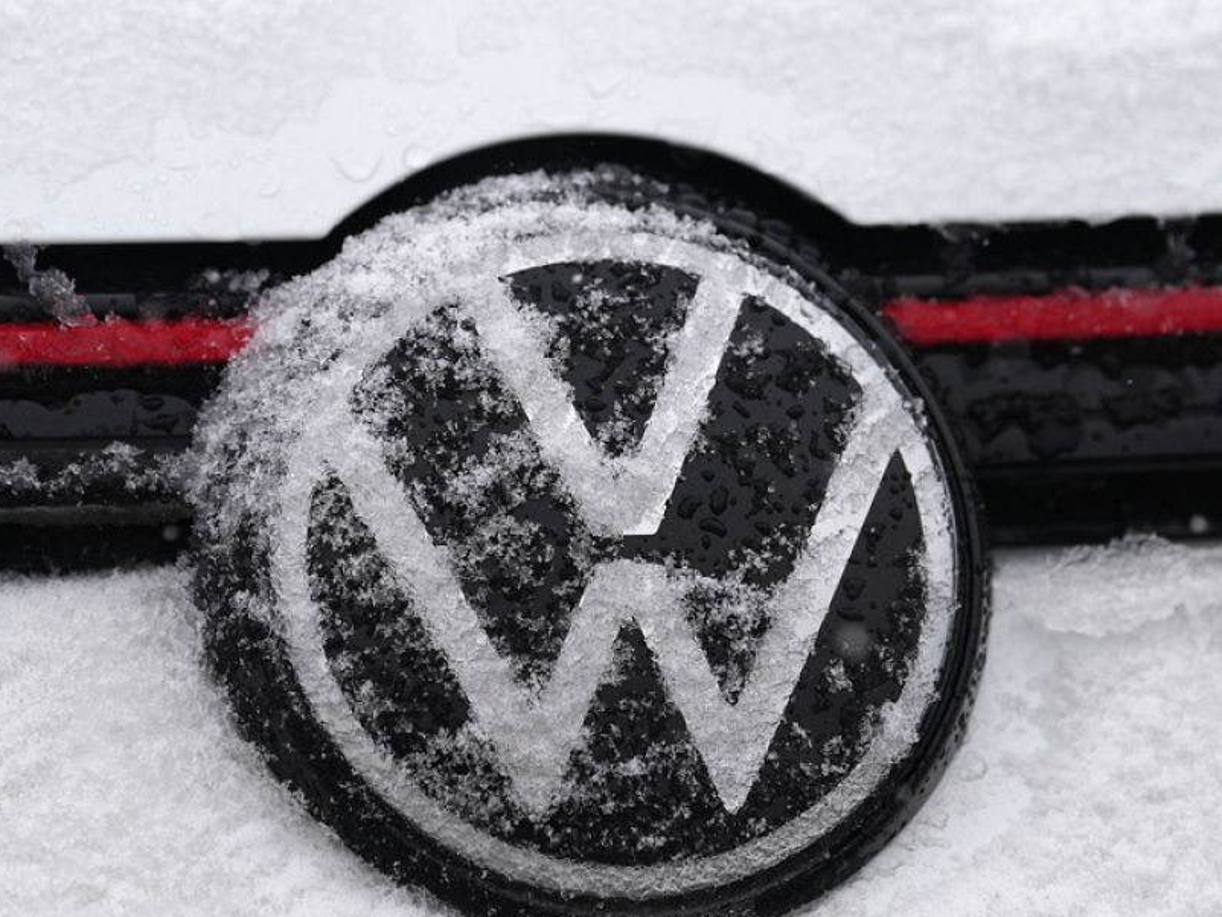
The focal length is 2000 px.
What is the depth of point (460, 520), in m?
0.328
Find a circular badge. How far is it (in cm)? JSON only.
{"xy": [587, 561], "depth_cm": 32.6}
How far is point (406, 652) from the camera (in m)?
0.329
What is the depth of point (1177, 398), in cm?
34.6
